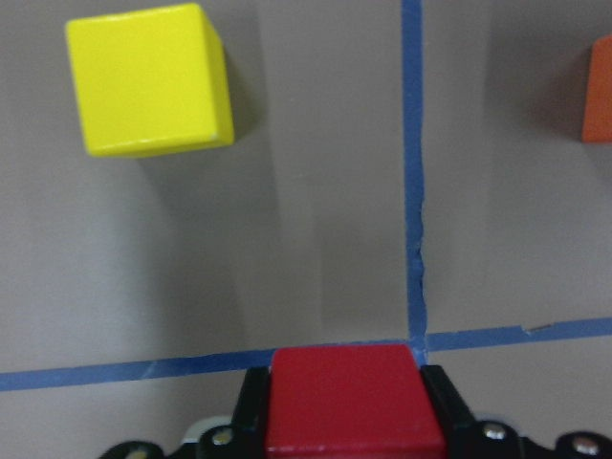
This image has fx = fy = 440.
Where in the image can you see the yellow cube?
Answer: 148,77
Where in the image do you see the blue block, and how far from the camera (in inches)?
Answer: There isn't a blue block in this view.
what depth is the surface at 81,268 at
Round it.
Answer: 8 inches.
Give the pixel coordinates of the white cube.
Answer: I can't spot any white cube.
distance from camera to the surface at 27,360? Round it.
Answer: 8 inches.
